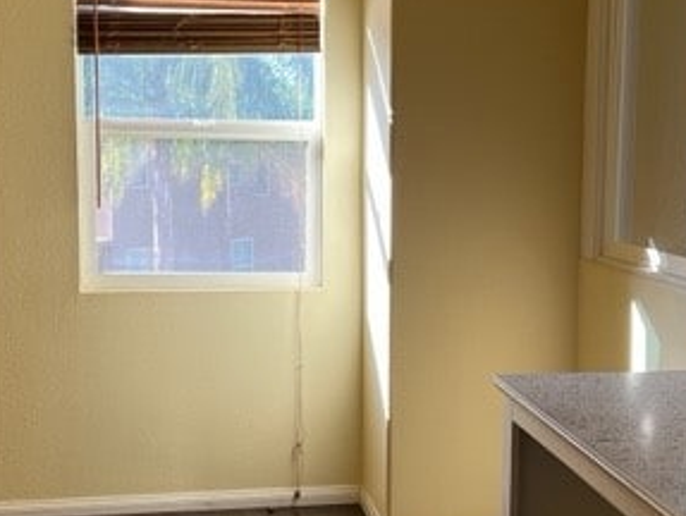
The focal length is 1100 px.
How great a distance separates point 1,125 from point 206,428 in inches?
52.7

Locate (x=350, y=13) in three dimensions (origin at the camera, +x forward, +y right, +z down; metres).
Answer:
(4.10, 0.03, -0.91)

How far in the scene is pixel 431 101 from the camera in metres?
3.65

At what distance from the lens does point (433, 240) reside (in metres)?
3.71

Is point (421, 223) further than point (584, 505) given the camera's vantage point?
Yes

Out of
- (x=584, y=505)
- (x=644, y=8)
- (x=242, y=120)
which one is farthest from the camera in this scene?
(x=242, y=120)

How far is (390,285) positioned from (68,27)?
58.6 inches

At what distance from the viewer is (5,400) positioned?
13.3ft

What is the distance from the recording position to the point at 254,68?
13.5ft

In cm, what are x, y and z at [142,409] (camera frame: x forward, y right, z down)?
(415, -75, 57)

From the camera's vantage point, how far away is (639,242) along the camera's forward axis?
11.4 feet

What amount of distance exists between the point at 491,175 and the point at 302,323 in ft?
3.16

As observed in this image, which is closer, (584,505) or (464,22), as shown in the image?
(584,505)

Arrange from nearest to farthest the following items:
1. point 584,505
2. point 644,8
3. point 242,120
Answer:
1. point 584,505
2. point 644,8
3. point 242,120

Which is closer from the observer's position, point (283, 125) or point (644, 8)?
point (644, 8)

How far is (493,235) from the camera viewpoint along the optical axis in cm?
375

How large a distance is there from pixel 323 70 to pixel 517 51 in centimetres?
77

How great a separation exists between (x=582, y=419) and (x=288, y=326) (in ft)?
6.30

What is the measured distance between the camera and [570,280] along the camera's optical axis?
150 inches

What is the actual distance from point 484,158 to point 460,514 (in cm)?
124

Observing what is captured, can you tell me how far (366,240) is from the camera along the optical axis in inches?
161

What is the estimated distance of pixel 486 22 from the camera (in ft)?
12.0

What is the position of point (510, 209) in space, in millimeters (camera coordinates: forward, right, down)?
(3754, 573, -167)
